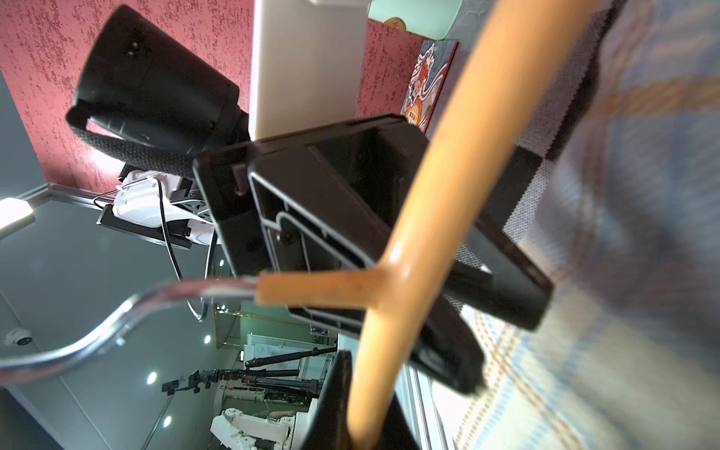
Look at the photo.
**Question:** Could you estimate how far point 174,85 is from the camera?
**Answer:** Approx. 12.9 cm

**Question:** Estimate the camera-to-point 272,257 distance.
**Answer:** Approx. 10.3 cm

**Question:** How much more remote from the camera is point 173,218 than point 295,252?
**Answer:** Approx. 22.1 cm

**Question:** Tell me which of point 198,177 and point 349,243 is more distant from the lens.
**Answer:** Point 198,177

